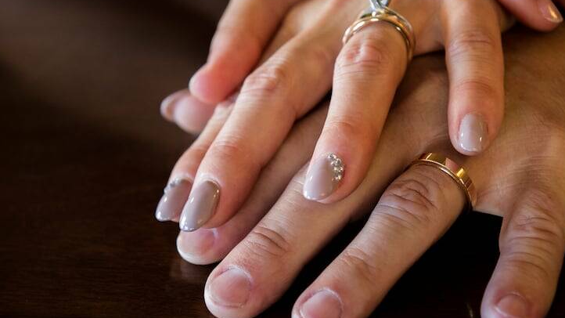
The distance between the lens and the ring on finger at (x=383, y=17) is 0.375 m.
